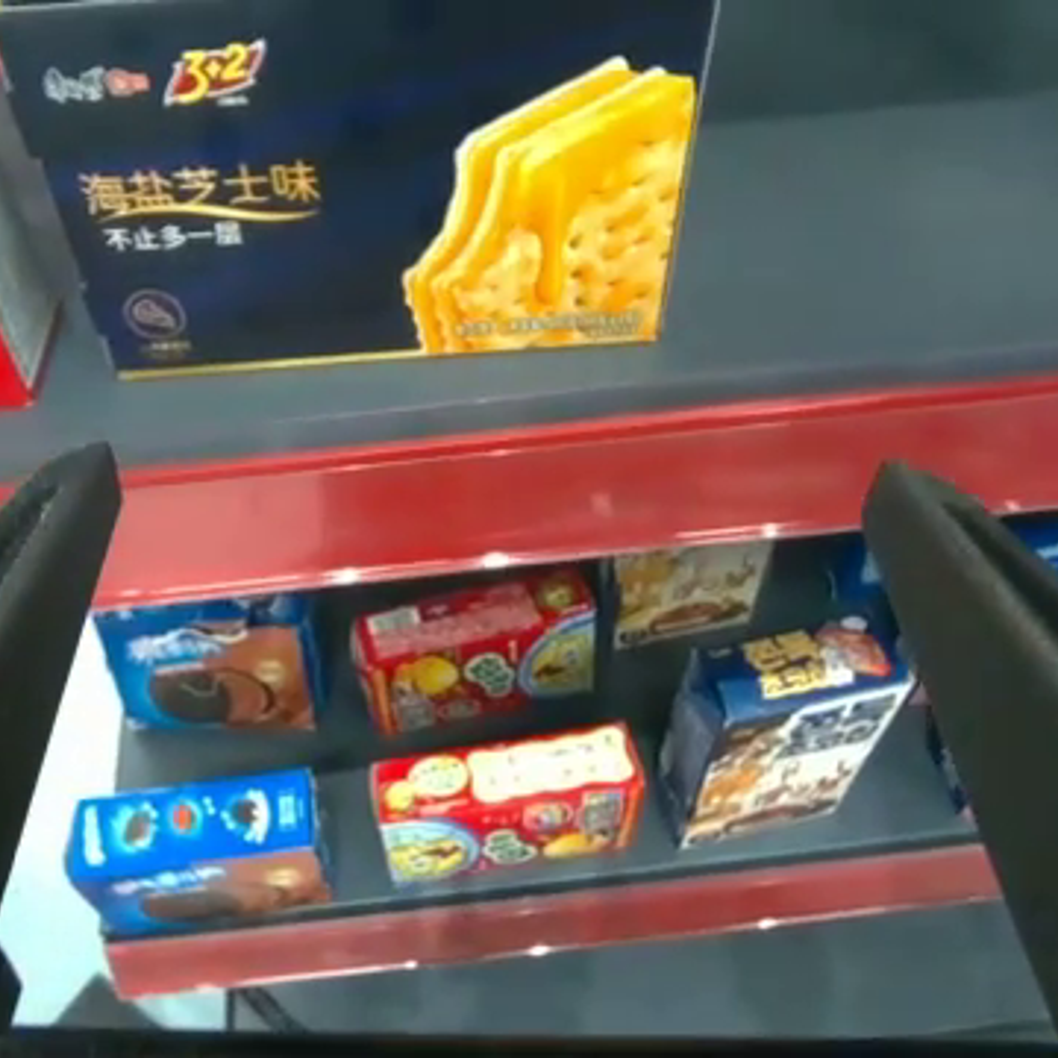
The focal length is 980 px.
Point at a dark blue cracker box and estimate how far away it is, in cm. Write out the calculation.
Location: (195, 853)
Edge pixels: (70, 872), (317, 838)
Apparent span = sqrt((317 - 70)**2 + (872 - 838)**2) = 249 px
Physical span ~ 13.4 cm
Depth = focal length * physical span / apparent span = 980 * 13.4 / 249 = 52.7 cm
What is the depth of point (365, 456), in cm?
26.4
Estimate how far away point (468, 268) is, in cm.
25.6
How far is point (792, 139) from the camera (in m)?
0.335
